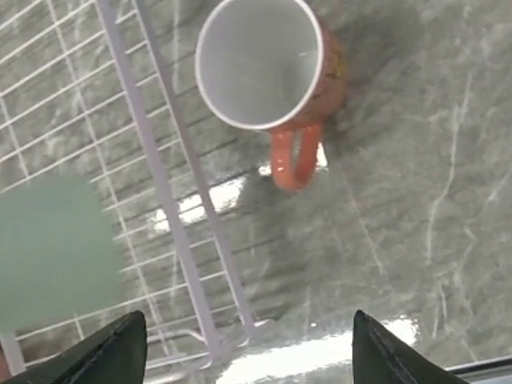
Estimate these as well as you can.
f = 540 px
Q1. What forward distance along the tool axis separates the fingertips from the salmon mug at x=271, y=65?
A1. ~292 mm

Q2. Sideways distance, fingertips to the salmon mug at x=271, y=65?
A2. right 8 mm

